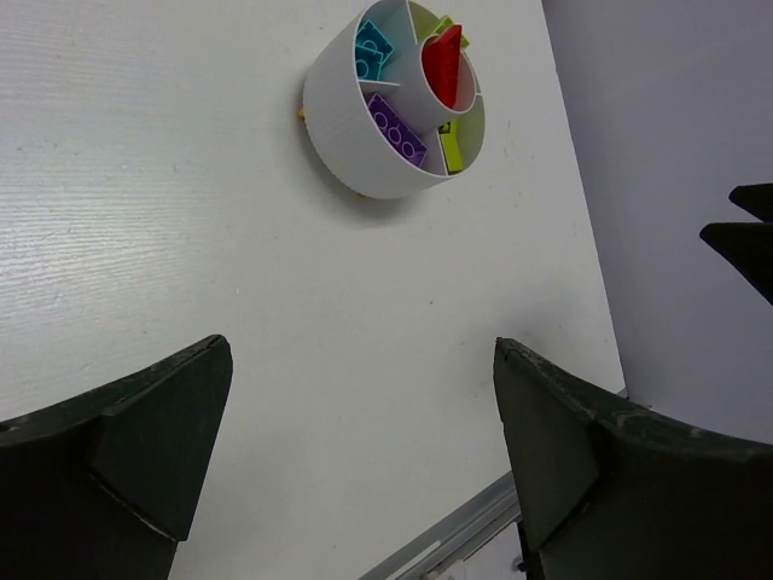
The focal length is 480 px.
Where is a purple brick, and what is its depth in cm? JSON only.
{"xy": [399, 133], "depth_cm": 37.3}
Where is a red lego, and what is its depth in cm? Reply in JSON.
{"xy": [441, 54], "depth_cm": 34.3}
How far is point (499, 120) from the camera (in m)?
0.607
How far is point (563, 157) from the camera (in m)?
0.700
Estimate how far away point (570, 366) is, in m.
0.639
